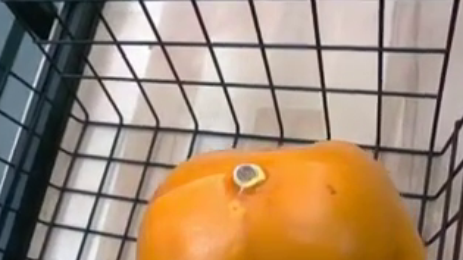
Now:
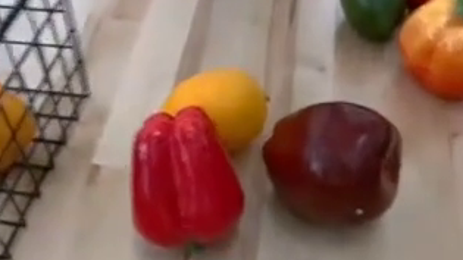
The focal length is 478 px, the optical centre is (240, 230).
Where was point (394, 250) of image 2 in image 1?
out of view
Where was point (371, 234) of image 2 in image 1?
out of view
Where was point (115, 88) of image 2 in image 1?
out of view
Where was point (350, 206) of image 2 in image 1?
out of view
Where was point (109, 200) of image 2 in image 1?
out of view
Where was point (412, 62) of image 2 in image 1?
out of view
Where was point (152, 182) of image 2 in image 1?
out of view
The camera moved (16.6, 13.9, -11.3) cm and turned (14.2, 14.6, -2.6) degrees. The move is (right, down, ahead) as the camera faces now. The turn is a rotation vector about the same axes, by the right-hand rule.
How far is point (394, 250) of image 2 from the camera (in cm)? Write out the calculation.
Same point in image 1: out of view, so can't triangulate
Depth by eye ≈ 30.7 cm
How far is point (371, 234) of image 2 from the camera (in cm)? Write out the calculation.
Same point in image 1: out of view, so can't triangulate
Depth by eye ≈ 31.4 cm
